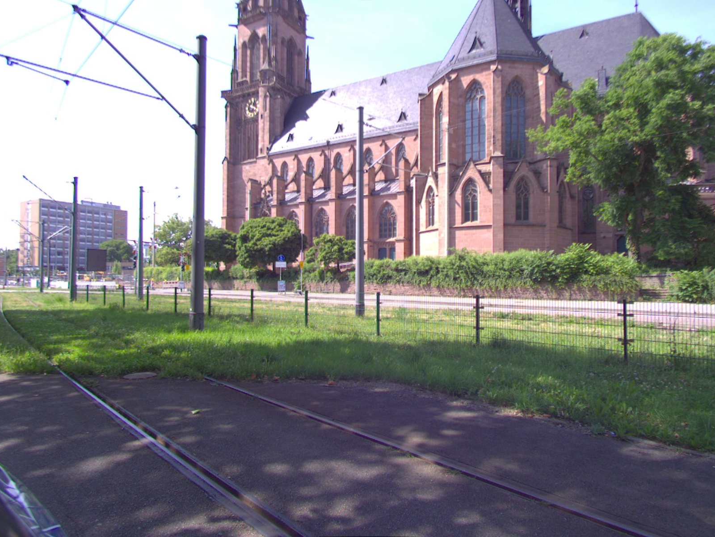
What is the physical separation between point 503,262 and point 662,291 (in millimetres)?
9668

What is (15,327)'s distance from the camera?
13683 millimetres

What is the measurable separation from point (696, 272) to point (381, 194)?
1376 inches

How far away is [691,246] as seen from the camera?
90.6 feet

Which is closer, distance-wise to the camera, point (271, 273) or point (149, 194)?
point (149, 194)

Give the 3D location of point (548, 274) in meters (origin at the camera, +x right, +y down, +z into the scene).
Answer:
(12.41, 0.42, 28.54)

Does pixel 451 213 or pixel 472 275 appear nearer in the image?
pixel 472 275

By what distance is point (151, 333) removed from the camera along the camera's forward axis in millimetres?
11306

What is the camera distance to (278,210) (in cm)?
6411

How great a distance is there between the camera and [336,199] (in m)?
59.2

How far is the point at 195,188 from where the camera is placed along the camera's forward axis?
11.5 metres

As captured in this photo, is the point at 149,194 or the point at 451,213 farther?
the point at 451,213

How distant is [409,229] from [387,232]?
3087 mm

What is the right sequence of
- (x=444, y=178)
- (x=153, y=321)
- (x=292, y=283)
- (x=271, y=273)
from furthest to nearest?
(x=271, y=273), (x=292, y=283), (x=444, y=178), (x=153, y=321)

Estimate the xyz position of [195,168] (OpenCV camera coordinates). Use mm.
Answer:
(-4165, -2489, 11592)

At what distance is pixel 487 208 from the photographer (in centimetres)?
3862

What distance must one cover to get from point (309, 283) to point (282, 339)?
34.2 meters

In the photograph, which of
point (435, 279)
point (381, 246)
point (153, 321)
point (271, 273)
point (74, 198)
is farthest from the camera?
point (381, 246)

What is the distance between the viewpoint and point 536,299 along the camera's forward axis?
29.4m

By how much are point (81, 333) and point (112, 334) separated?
1290mm

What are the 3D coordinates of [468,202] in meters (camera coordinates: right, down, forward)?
(9.98, -5.82, 39.85)

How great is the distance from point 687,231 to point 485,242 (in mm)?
14523

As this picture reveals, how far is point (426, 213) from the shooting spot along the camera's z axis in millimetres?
43655
